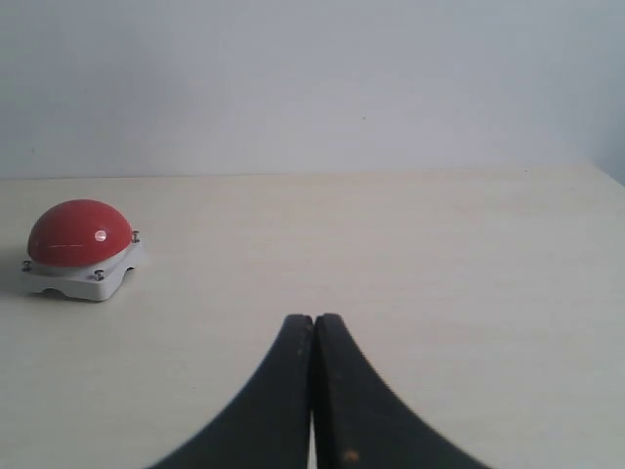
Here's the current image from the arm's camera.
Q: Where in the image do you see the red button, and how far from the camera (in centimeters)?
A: column 79, row 235, 44.0 cm
